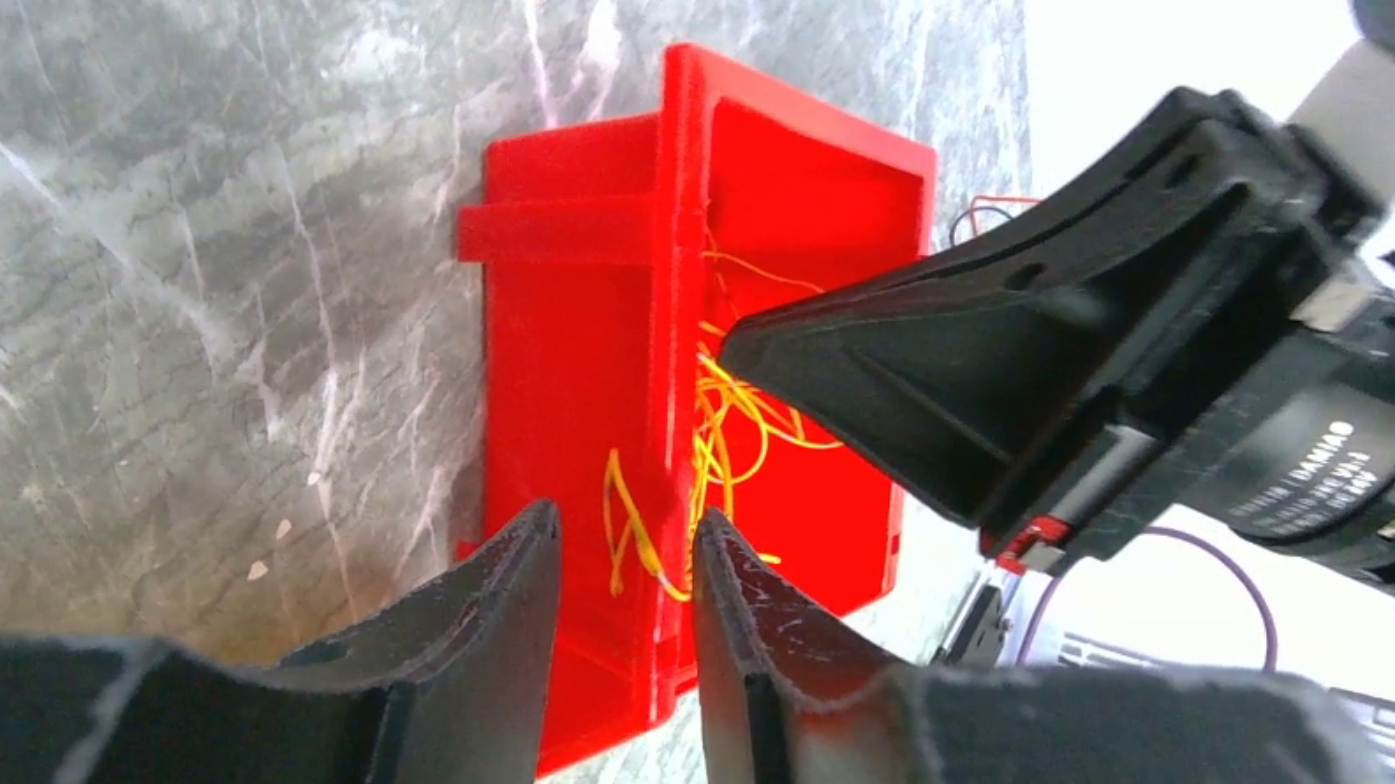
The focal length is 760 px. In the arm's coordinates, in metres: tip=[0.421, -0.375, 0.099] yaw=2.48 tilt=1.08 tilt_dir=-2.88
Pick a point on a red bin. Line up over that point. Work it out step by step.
Red bin: at (839, 219)
Going straight down, the gripper lands at: (413, 469)
Gap right in the image ≈ 0.112 m
Gap up in the image ≈ 0.073 m
Image right, in the arm's axes = (cos(yaw), sin(yaw)) = (cos(2.48), sin(2.48)) = (-0.789, 0.614)
Image up, in the arm's axes = (-sin(yaw), cos(yaw)) = (-0.614, -0.789)
Move = gap right * image right + gap up * image up = 0.112 * (-0.789, 0.614) + 0.073 * (-0.614, -0.789) = (-0.133, 0.011) m
Target = tip + move = (0.421, -0.375) + (-0.133, 0.011) = (0.288, -0.364) m
Distance to move = sqrt((-0.133)^2 + 0.011^2) = 0.133 m
Lined up to begin with (within 0.02 m)? 0.133 >= 0.02, so no
